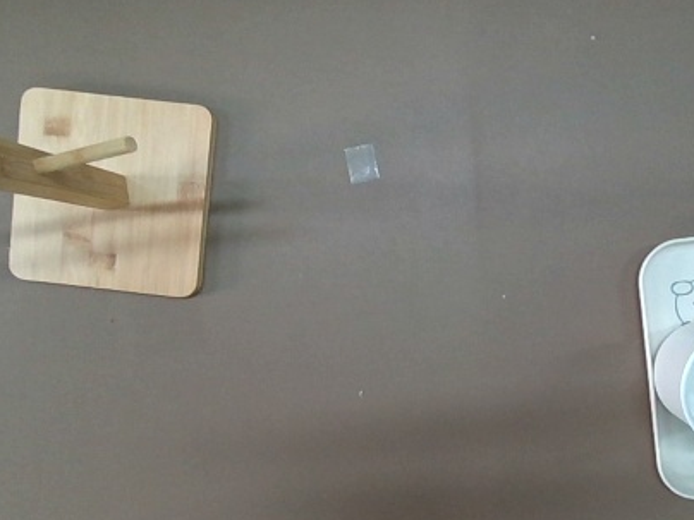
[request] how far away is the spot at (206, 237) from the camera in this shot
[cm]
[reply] 58.3 centimetres
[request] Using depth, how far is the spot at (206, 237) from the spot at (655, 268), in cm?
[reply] 37.7 centimetres
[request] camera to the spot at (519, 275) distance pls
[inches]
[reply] 21.5 inches
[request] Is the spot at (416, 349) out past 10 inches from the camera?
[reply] yes
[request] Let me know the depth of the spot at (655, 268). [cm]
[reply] 52.9 centimetres
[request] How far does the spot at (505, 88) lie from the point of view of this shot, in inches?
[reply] 21.7 inches
